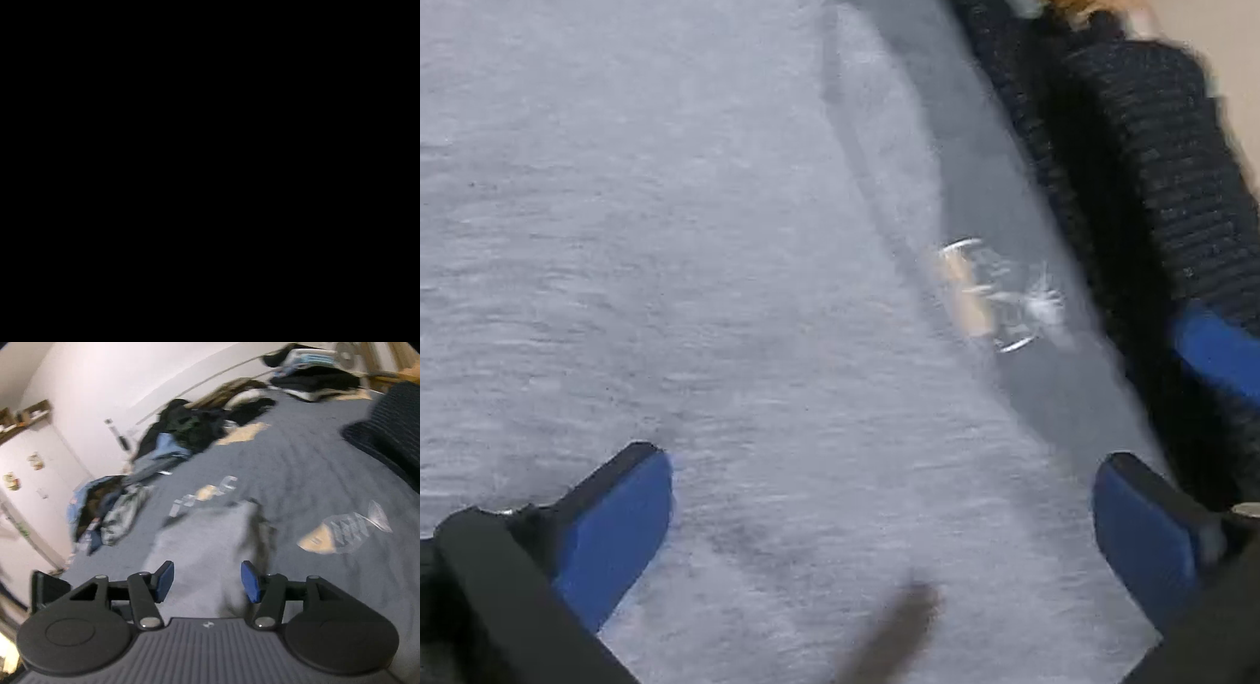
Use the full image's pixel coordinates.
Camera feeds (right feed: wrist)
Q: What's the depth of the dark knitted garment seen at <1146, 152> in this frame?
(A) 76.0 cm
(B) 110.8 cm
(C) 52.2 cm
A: C
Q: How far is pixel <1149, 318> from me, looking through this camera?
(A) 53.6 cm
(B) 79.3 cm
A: A
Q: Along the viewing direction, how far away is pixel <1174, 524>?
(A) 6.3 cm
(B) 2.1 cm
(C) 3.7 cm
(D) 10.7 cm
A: D
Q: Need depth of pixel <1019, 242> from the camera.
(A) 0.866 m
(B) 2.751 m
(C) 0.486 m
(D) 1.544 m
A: C
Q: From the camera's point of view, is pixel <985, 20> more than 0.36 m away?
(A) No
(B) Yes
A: B
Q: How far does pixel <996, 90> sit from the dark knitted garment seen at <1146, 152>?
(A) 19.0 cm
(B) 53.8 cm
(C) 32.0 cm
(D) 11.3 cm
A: D
